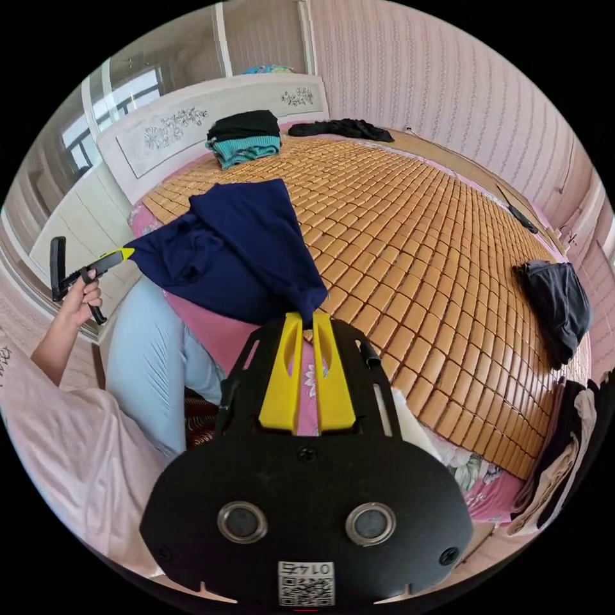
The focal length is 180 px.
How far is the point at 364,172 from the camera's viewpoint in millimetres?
459

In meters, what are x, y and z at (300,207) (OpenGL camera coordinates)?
(-0.017, 0.236, -0.364)

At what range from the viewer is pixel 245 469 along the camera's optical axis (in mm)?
39

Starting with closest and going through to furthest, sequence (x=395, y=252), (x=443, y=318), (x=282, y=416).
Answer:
(x=282, y=416) < (x=443, y=318) < (x=395, y=252)

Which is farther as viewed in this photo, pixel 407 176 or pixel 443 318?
pixel 407 176

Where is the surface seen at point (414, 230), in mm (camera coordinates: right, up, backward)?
(218, 169, -310)

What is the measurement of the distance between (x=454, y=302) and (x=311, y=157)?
0.692m

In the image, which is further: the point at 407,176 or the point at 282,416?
the point at 407,176

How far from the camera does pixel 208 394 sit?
20.39 inches

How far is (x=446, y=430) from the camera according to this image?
15.5 centimetres

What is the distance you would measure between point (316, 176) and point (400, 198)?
0.824ft

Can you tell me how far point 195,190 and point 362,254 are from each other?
2.128ft

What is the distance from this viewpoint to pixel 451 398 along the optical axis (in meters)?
0.172

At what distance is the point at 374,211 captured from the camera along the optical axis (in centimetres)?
34.7

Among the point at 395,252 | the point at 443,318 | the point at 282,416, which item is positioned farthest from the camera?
the point at 395,252

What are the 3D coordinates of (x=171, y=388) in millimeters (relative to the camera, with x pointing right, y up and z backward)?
(-355, -194, -362)

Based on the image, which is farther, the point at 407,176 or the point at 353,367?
the point at 407,176

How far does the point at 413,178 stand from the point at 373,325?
0.577 metres

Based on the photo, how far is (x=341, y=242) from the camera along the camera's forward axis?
0.301 metres

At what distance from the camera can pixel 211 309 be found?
0.262m

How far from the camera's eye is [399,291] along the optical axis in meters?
0.247

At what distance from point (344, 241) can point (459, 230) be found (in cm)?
30.2

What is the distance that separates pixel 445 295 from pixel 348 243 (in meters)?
0.186
